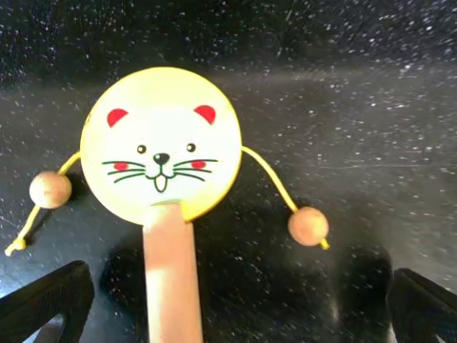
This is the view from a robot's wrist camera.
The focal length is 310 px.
Prompt: In the photo, does the yellow rattle drum need to be moved right or left to come in line with the stationary gripper?
Response: right

Prompt: To put the yellow rattle drum at the wooden handle, which way in the frame must it move? Answer with up or down.
Response: down

Prompt: Could you check whether the gripper is right or left of the wooden handle in this image?
Response: right

